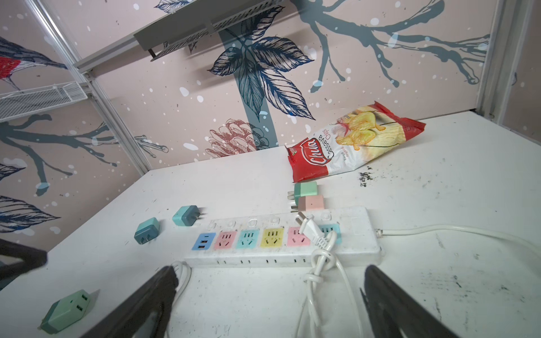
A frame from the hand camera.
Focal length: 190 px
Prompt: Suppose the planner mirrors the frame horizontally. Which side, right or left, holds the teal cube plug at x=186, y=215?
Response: Right

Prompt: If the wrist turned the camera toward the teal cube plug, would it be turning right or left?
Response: Left

